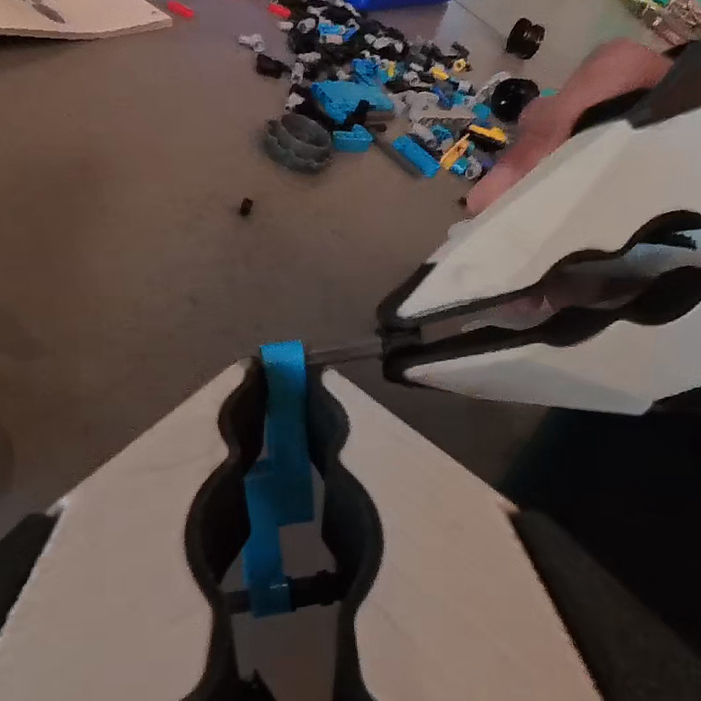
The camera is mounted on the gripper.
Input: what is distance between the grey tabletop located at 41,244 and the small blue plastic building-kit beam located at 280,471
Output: ~17.5 centimeters
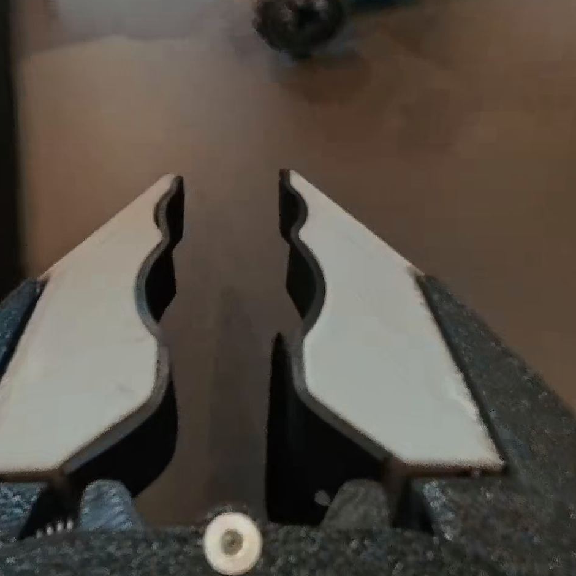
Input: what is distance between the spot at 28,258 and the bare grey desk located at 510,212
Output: ~18.3 centimeters
